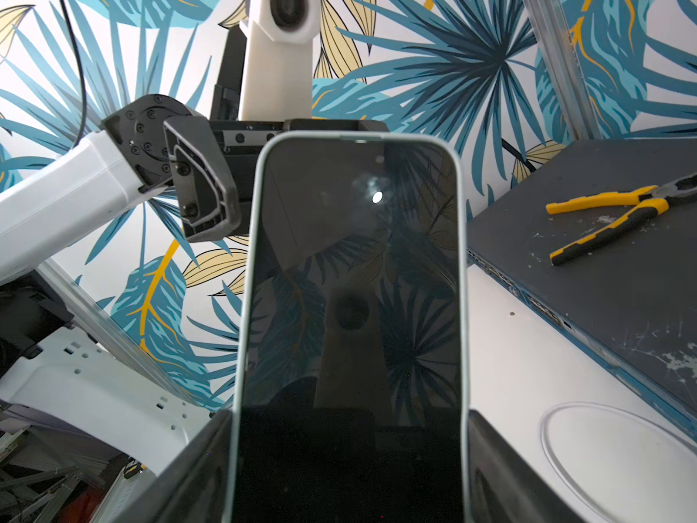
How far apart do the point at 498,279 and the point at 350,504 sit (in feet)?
1.509

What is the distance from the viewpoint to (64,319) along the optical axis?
31.2 cm

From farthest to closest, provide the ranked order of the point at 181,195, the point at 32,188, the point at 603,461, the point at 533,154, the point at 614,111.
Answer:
1. the point at 533,154
2. the point at 614,111
3. the point at 603,461
4. the point at 32,188
5. the point at 181,195

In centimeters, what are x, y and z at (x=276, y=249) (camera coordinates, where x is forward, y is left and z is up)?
(10.3, 2.5, 0.4)

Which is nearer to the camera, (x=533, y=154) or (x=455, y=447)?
(x=455, y=447)

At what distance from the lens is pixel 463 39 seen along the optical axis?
1.711 ft

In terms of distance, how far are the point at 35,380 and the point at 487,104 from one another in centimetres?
73.7

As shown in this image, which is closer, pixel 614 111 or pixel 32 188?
pixel 32 188

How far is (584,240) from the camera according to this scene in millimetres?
362

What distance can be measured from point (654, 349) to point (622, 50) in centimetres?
45.4

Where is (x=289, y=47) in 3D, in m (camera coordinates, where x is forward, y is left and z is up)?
(0.172, 0.035, 0.118)

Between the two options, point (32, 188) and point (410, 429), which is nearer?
point (410, 429)

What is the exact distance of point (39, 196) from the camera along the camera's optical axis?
23.5 centimetres

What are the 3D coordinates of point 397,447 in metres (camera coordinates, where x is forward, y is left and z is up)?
(0.091, -0.015, -0.053)

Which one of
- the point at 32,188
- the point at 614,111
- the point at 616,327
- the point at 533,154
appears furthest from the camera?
the point at 533,154

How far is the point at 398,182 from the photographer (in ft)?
0.355

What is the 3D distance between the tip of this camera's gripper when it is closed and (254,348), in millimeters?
38

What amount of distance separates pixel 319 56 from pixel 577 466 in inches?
24.01

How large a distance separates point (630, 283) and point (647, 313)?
38 millimetres

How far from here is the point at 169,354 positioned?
0.669 metres

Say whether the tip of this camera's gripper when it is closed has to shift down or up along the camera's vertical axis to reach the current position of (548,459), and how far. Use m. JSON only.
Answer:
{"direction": "down", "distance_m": 0.122}

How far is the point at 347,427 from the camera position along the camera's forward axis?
0.093 metres

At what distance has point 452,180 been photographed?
107 millimetres

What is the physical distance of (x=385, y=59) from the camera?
20.36 inches

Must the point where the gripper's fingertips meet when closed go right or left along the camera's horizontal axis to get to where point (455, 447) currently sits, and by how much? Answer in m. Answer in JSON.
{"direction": "right", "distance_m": 0.032}

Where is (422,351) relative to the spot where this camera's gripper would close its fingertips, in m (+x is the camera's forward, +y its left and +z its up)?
(0.000, -0.024, 0.022)

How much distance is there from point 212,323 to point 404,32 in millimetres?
657
